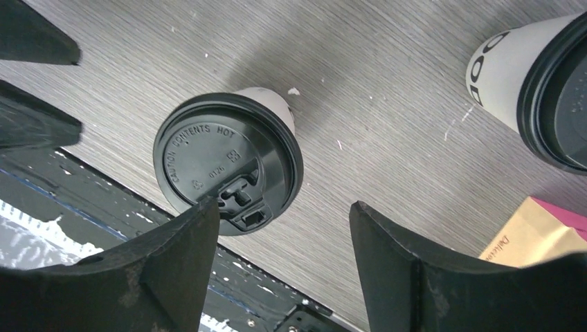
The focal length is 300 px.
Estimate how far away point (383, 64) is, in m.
0.25
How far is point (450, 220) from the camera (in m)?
0.30
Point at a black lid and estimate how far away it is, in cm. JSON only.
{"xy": [227, 153], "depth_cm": 16.5}
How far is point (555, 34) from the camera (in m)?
0.15
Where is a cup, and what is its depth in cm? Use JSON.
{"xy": [527, 68], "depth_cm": 15.7}
